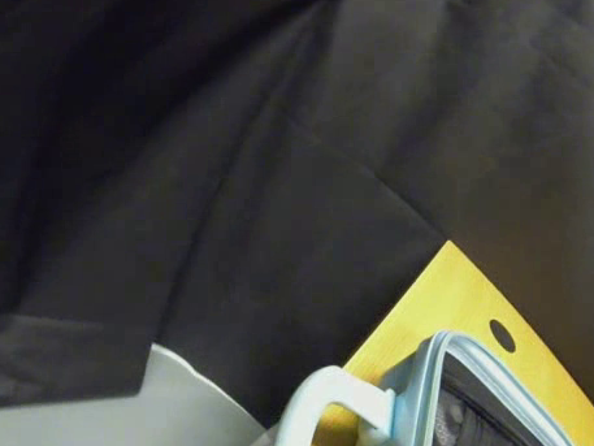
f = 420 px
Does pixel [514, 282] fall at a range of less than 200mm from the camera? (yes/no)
no

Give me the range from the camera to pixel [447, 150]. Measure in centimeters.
roughly 61.2cm

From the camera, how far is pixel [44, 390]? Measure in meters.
roughly 0.668m

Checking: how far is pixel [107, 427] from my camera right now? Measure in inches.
roughly 28.8in

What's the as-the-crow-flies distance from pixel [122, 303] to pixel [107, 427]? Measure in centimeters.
roughly 33.7cm

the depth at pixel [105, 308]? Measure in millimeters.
roughly 691mm

